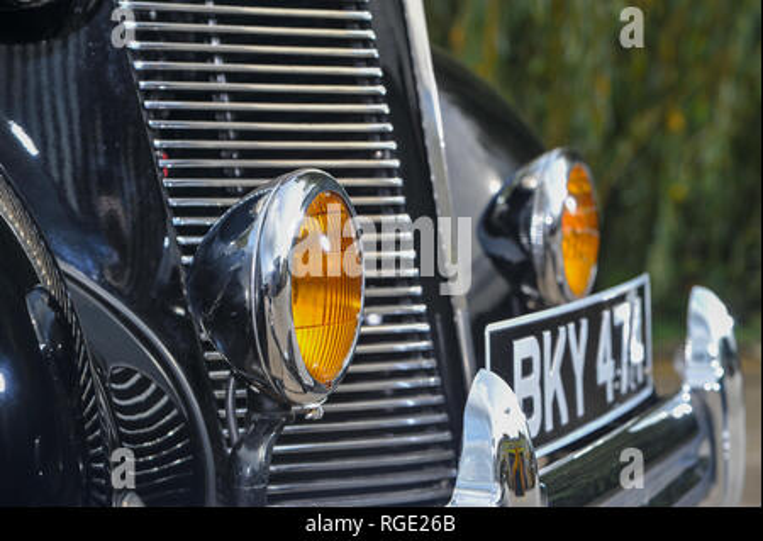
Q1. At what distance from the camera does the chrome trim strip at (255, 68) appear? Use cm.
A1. 142.3 centimeters

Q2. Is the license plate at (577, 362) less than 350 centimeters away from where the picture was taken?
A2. yes

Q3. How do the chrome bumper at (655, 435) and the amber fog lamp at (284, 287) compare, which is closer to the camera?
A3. the amber fog lamp

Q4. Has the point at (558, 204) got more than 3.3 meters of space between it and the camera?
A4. no

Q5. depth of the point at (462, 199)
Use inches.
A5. 62.9 inches

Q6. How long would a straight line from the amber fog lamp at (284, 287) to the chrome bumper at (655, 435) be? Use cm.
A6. 54.6 centimeters

